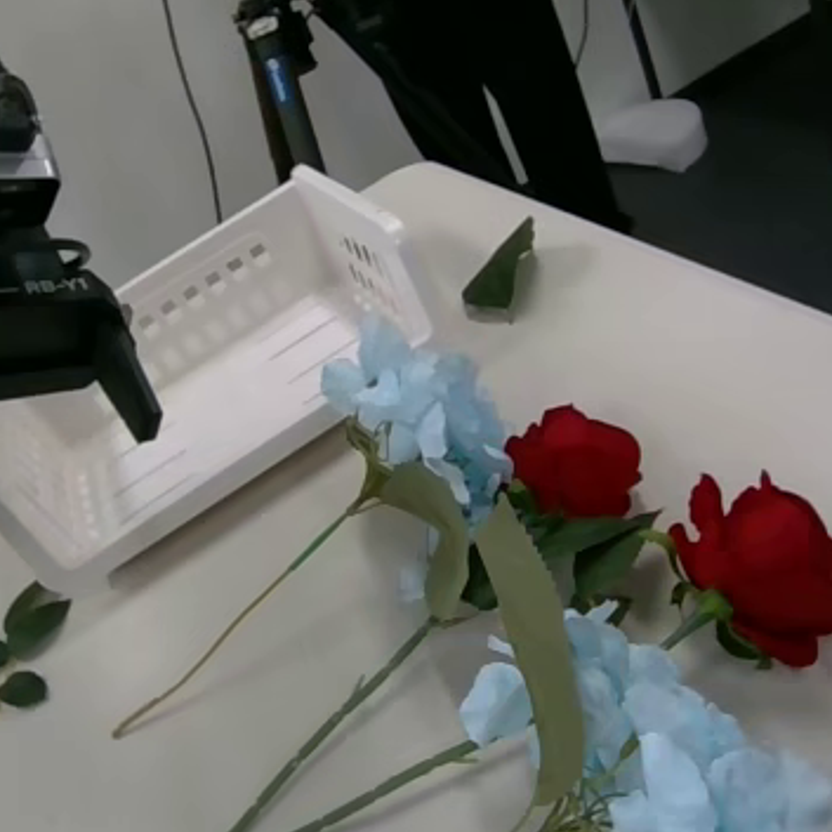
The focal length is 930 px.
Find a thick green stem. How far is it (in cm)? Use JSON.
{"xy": [347, 811], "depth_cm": 45.7}
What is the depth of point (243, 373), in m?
0.864
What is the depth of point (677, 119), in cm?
241.7
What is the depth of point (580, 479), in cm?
49.0
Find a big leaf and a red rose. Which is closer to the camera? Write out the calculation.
Big leaf: pixel (529, 604), depth: about 32.3 cm
Red rose: pixel (778, 571), depth: about 38.5 cm
Depths: 32.3 < 38.5
Closer: big leaf
